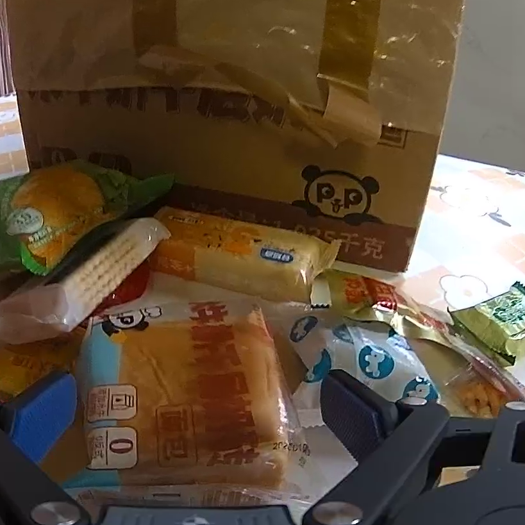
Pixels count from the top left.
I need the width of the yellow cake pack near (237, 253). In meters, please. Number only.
0.041

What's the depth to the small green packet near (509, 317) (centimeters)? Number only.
22.5

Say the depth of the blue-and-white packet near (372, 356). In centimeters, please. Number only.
19.3

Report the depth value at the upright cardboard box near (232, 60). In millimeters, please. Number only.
249

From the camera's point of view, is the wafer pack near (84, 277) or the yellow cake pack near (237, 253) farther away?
yellow cake pack

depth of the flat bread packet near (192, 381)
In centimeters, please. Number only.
17.4

